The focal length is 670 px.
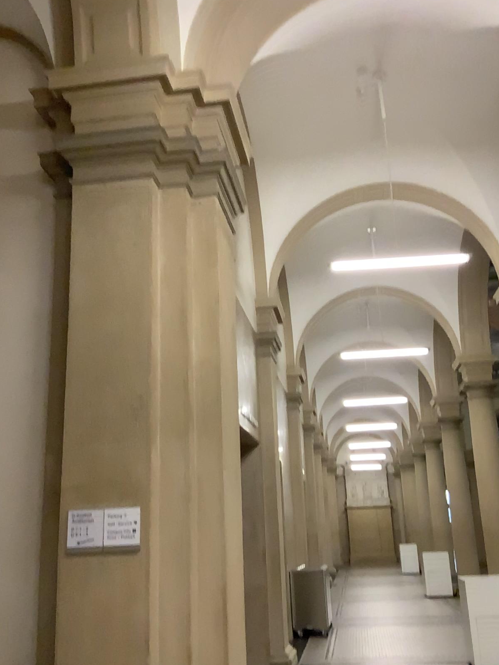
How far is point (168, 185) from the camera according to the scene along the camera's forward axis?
4.53 m

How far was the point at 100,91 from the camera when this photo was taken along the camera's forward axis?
4642mm

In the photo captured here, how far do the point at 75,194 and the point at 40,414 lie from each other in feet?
4.81

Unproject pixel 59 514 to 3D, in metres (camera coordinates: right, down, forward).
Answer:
(-1.10, 1.05, 3.87)

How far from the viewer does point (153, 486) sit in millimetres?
3893

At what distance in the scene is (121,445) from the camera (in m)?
3.95

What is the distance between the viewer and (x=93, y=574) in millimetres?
3763

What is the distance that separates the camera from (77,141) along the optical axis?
454cm

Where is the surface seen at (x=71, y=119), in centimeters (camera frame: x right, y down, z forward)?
(-122, -147, 465)

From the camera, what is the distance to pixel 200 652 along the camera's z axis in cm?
382

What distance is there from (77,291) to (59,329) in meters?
0.39

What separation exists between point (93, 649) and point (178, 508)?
2.84 ft

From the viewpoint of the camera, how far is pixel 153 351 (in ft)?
13.5

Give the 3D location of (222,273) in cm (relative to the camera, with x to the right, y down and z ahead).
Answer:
(-20, -43, 482)

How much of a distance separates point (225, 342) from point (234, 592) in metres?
1.64

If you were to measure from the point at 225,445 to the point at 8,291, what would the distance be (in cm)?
183

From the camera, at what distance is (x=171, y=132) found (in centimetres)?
463
